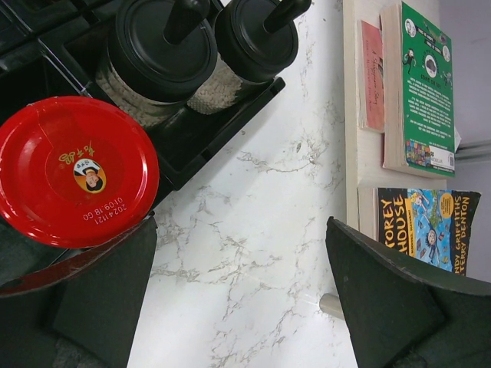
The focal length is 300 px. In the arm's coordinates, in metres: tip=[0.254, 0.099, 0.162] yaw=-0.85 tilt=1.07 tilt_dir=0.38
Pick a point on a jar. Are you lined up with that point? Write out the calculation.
Jar: pixel (159, 57)
Where the gripper would land if lowered straight down: (157, 223)
Error right in the image ~ -0.034 m
Error up in the image ~ 0.095 m
Image right, in the arm's axes = (cos(yaw), sin(yaw)) = (cos(-0.85), sin(-0.85)) = (0.660, -0.751)
Image up, in the arm's axes = (-sin(yaw), cos(yaw)) = (0.751, 0.660)
Move = error right * image right + error up * image up = -0.034 * (0.660, -0.751) + 0.095 * (0.751, 0.660) = (0.049, 0.088) m
New position = tip + move = (0.254, 0.099) + (0.049, 0.088) = (0.303, 0.187) m
Length of the move = sqrt(0.049**2 + 0.088**2) = 0.101 m
Lined up (within 0.02 m)? 0.101 >= 0.02, so no
